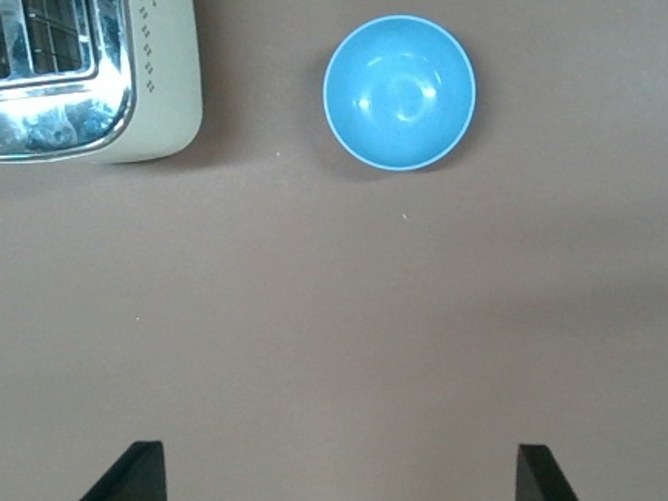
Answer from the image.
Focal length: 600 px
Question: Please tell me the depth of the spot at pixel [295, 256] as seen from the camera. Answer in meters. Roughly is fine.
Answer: 0.61

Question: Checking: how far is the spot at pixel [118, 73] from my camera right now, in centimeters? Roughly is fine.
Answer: 42

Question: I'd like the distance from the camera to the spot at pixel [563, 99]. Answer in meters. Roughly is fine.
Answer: 0.56

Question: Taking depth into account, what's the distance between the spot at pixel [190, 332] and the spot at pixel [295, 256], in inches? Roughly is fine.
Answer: 5

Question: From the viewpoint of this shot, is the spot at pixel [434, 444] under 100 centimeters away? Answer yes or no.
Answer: Yes

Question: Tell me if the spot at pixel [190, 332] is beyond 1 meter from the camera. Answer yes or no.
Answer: No

